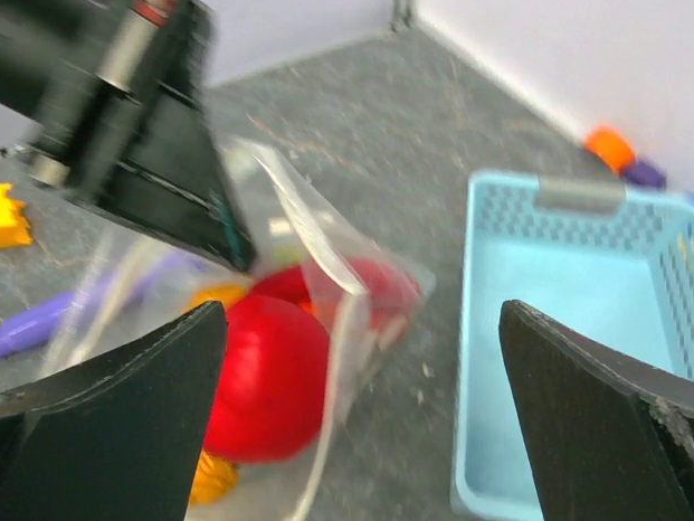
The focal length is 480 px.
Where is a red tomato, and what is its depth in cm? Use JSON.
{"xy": [269, 395], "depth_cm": 20.8}
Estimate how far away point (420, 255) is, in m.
0.51
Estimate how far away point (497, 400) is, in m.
0.41
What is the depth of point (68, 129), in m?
0.18
